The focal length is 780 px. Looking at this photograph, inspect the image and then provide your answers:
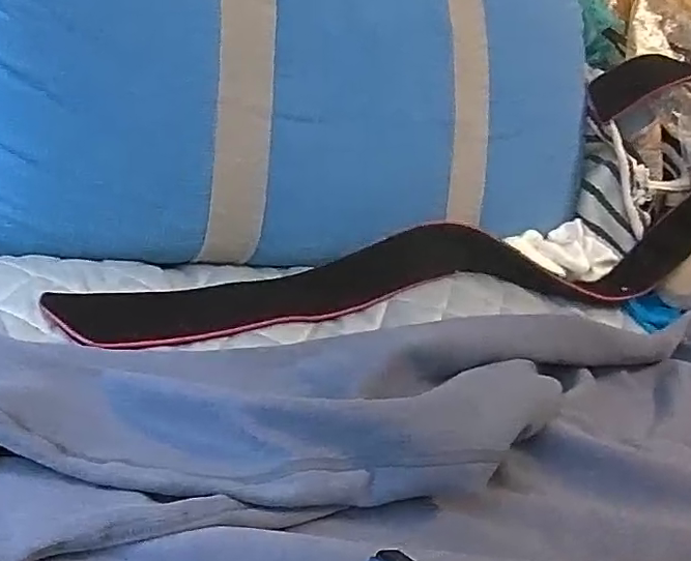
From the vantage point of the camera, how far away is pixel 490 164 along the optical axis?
2.229 feet

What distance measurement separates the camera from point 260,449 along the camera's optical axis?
1.097 ft

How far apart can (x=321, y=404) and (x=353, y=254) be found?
10.65 inches

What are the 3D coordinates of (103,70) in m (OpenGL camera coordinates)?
(-0.154, 0.143, -0.483)

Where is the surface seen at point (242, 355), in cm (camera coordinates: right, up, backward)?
(-5.9, -4.3, -44.4)

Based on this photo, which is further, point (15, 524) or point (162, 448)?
point (162, 448)

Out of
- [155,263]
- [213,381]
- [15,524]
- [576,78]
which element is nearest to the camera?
[15,524]

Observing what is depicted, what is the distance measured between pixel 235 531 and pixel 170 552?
0.094 feet

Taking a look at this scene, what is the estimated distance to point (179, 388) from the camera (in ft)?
1.176

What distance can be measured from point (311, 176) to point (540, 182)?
257mm

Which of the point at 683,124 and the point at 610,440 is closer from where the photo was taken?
the point at 610,440

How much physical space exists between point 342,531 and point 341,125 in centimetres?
34.8

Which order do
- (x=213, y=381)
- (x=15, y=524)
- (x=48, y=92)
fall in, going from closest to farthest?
(x=15, y=524) < (x=213, y=381) < (x=48, y=92)

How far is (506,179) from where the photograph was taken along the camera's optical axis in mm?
694

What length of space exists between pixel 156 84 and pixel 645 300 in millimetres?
502

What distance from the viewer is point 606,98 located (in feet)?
2.451

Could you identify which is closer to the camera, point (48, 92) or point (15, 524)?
point (15, 524)

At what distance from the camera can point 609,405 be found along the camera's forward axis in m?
0.496

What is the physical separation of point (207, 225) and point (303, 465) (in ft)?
0.844

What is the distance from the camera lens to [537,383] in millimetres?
446

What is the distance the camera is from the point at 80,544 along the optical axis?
257 millimetres

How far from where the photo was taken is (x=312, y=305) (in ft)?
1.758

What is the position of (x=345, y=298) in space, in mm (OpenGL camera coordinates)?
(0, -13, -553)
